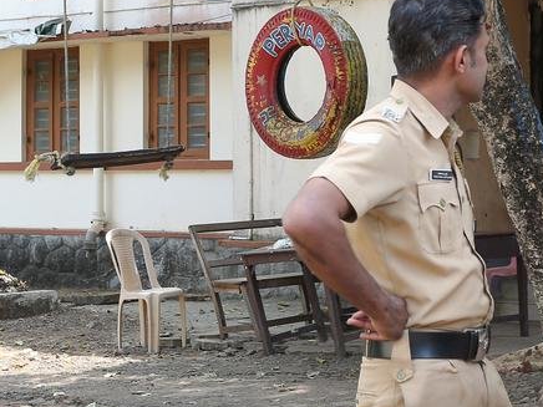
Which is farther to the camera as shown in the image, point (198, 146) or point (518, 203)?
point (198, 146)

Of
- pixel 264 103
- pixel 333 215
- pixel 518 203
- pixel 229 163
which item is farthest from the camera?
pixel 229 163

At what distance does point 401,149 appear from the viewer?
3534 millimetres

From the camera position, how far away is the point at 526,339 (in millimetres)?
11500

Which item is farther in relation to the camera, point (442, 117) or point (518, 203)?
point (518, 203)

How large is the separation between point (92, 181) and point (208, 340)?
659 cm

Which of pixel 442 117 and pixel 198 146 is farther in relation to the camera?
pixel 198 146

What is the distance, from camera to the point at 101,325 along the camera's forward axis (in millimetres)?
13381

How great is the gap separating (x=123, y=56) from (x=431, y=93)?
1439 centimetres

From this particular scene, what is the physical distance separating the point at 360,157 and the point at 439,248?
12.2 inches

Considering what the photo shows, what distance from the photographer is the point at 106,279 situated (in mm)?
17734

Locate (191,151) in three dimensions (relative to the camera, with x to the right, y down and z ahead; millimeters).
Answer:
(-883, -582, 17187)

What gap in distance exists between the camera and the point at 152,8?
17205 mm

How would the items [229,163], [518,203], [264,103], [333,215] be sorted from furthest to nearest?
[229,163], [264,103], [518,203], [333,215]

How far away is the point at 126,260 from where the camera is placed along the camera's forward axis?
1149cm

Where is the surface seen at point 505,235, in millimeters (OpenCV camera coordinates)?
(1761, 249, 11503)

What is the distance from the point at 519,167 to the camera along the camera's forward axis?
314 inches

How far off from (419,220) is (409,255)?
85 mm

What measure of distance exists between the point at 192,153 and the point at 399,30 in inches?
534

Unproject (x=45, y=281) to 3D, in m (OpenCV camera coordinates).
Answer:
(-2.61, 0.91, 18.29)

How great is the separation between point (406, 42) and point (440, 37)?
0.09m

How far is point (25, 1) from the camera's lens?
18.6m

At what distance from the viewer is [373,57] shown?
13.6m
